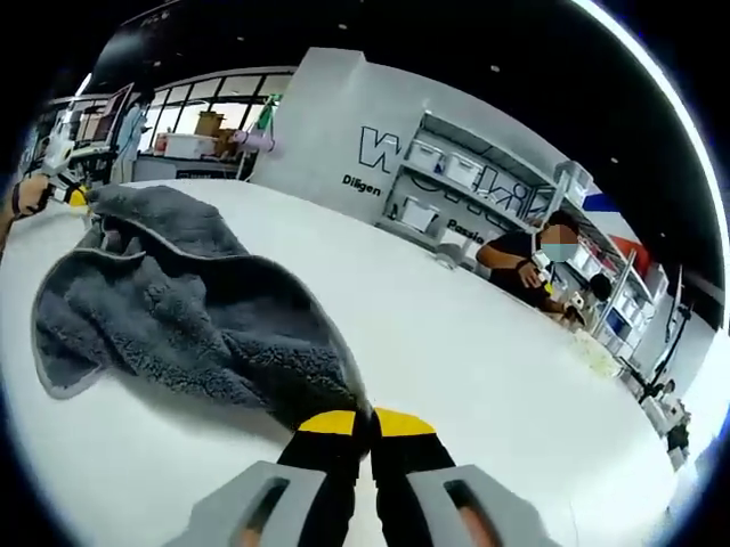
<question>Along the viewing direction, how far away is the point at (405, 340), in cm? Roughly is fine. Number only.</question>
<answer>30</answer>
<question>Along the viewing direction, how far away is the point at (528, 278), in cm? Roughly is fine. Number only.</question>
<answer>100</answer>
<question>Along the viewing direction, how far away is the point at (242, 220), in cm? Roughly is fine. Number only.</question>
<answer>48</answer>
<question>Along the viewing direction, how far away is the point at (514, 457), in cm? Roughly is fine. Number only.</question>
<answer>16</answer>
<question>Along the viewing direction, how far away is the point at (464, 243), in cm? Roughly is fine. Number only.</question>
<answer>231</answer>
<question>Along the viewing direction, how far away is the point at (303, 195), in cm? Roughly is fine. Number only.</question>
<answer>277</answer>
